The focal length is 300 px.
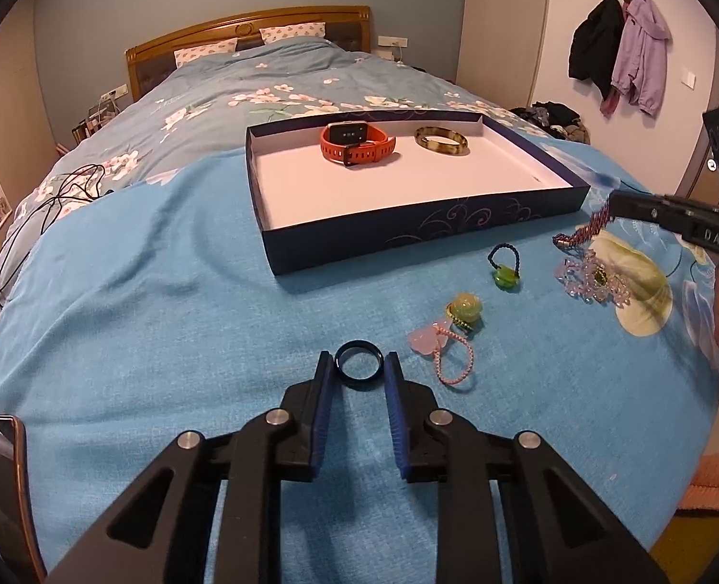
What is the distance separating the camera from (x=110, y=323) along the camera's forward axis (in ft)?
0.43

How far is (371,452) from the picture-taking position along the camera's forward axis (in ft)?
0.35

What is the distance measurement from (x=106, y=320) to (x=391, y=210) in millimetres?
187

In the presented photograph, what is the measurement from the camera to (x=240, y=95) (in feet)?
1.97

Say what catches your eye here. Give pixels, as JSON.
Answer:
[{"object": "pale green ball ring", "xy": [466, 310]}, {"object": "cord", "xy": [438, 350]}, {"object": "tortoiseshell bangle", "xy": [441, 142]}, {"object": "clear pink bead bracelet", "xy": [591, 281]}, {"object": "orange smartwatch", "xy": [355, 142]}, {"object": "phone", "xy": [4, 481]}]

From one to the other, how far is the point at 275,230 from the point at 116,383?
0.399 feet

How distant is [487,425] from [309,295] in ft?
0.36

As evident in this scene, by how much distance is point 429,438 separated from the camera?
7.5cm

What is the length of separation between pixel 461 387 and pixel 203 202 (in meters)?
0.23

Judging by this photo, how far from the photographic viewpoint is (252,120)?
450 millimetres

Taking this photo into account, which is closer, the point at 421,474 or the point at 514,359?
the point at 421,474

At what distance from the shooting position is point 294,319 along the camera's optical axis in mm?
147

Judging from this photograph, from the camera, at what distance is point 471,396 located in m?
0.12

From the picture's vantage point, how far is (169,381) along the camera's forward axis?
11.7cm

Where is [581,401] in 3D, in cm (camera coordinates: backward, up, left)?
(-11.7, -5.9, -11.9)

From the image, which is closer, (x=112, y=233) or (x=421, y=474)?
(x=421, y=474)

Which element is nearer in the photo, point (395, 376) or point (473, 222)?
point (395, 376)

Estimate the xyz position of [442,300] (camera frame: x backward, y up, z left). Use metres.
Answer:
(-0.158, -0.005, -0.045)
